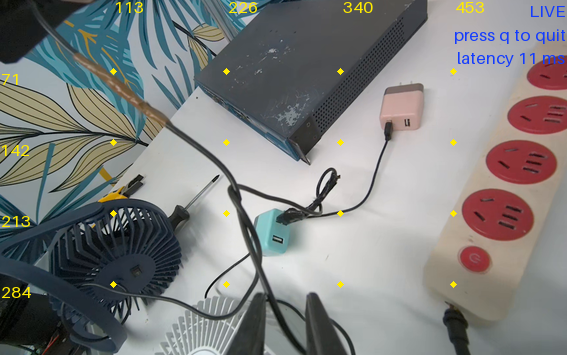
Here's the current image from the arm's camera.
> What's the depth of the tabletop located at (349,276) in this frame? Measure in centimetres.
Approx. 21cm
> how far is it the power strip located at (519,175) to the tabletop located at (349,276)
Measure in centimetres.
Approx. 15cm
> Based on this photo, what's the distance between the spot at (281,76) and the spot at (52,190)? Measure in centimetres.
Approx. 63cm
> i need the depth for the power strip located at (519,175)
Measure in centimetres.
Approx. 16cm
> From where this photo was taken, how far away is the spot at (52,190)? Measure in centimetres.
Approx. 55cm
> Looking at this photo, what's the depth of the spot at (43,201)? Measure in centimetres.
Approx. 55cm
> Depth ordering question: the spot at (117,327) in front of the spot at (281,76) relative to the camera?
Yes
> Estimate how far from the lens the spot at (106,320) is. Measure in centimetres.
Approx. 21cm
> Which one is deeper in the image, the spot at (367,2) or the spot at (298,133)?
The spot at (367,2)
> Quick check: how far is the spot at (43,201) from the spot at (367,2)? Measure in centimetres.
Approx. 82cm
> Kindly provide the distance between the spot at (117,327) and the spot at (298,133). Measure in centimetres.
Approx. 28cm
